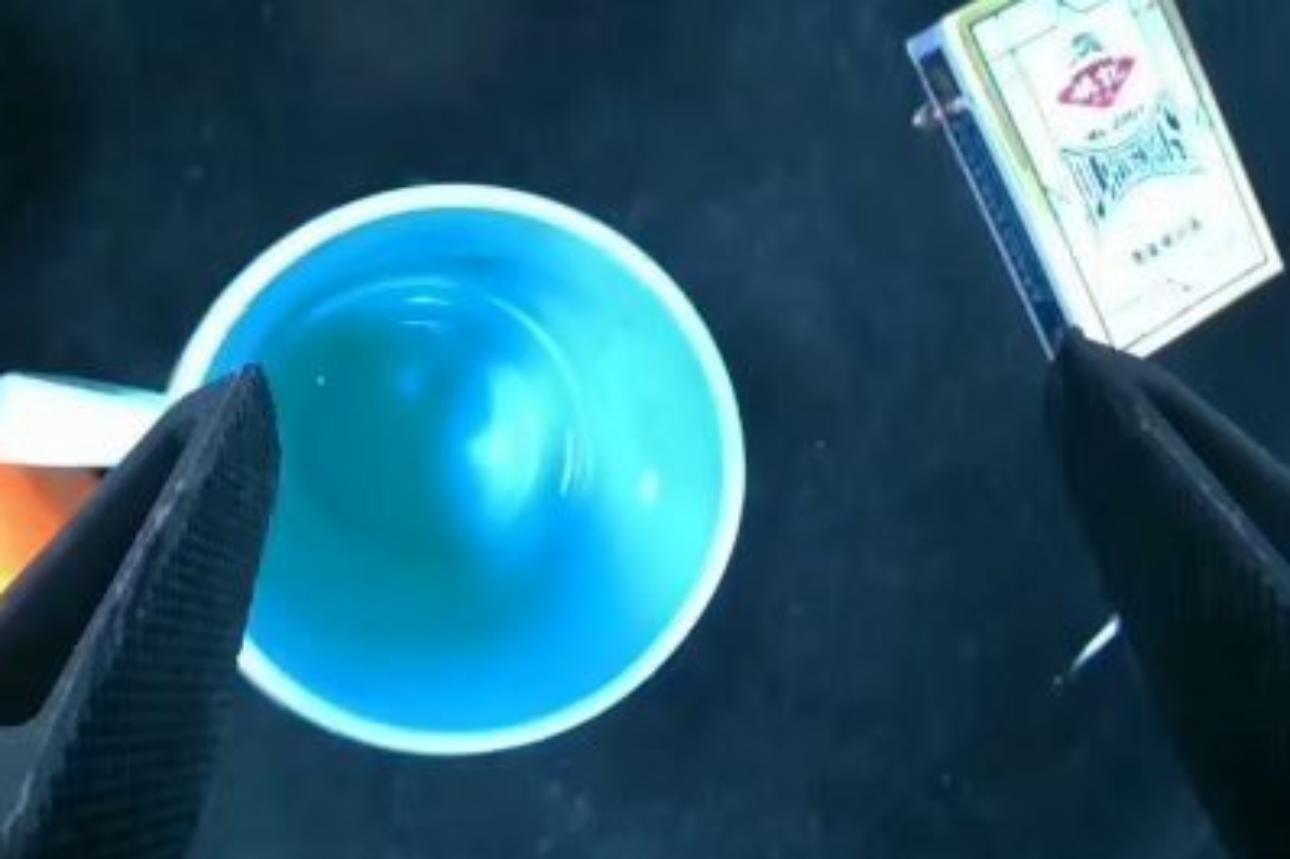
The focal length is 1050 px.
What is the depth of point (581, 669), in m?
0.156
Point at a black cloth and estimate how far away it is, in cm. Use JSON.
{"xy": [225, 40], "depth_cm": 22.5}
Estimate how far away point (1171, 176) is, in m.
0.261
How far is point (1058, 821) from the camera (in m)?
0.276
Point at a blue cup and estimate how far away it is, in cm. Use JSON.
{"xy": [507, 517], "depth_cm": 22.4}
